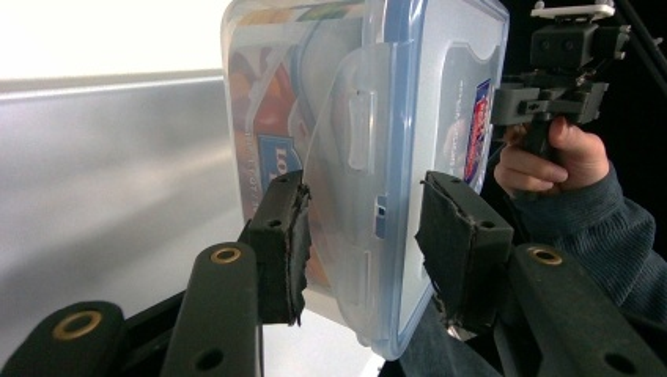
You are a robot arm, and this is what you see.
<question>How far away does the surface at (461,354) sit from the point where this was shot, in centimetres? Number only.</question>
<answer>38.0</answer>
<question>Tell me how far into the scene the surface at (265,140) sits, measured from the camera. (in centimetres) Number only.</question>
<answer>13.4</answer>
<question>closest to cam between the surface at (46,263) and the surface at (378,128)?</question>
<answer>surface at (378,128)</answer>
<question>How far is the surface at (579,307) from me, looking through this camera, in centimetres? Number only.</question>
<answer>5.7</answer>
<question>dist the surface at (395,250) to the surface at (46,263), in centimetres? Number only.</question>
<answer>13.2</answer>
